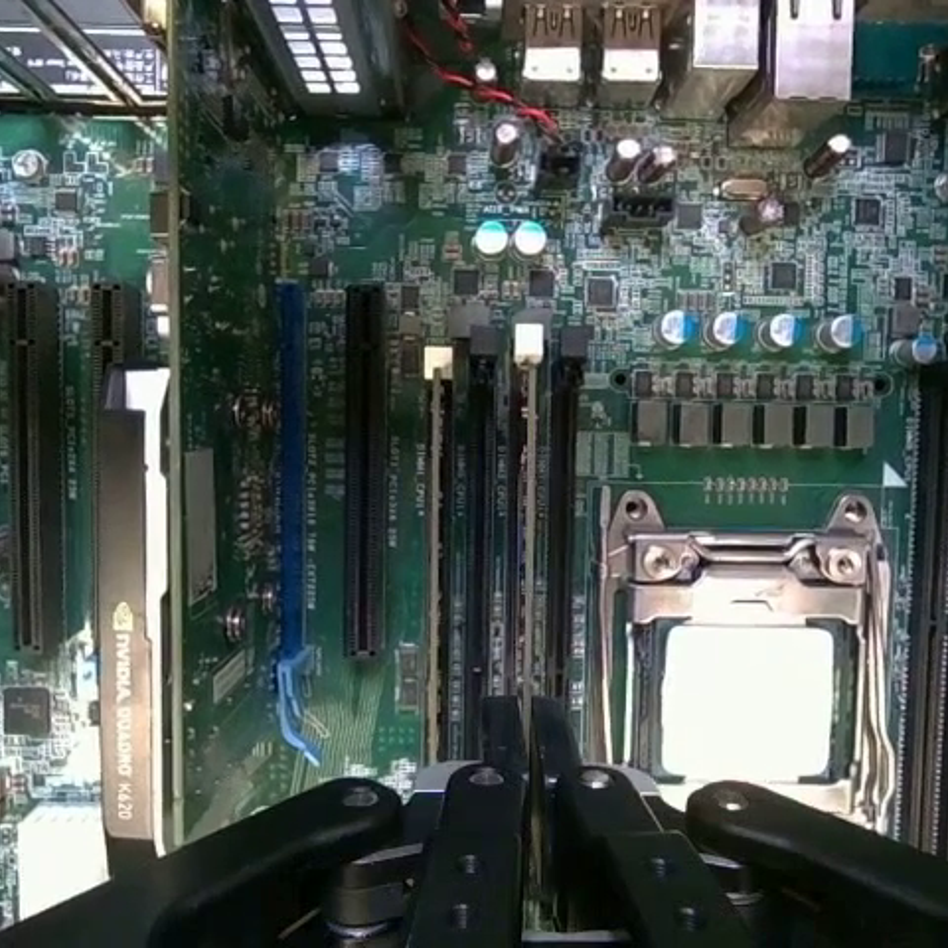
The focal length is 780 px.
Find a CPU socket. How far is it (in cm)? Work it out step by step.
Pixel: (753, 670)
Opposite edges: (626, 660), (887, 662)
Size in pixels = sqrt((887 - 626)^2 + (662 - 660)^2) = 261 px
True size ≈ 6.6 cm
Distance from the camera = focal length * true size / size in pixels = 780 * 6.6 / 261 = 19.7 cm
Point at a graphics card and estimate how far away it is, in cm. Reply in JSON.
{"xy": [131, 611], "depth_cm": 12.7}
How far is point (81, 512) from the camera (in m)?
0.195
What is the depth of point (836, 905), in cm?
8.6
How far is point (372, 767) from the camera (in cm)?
20.0
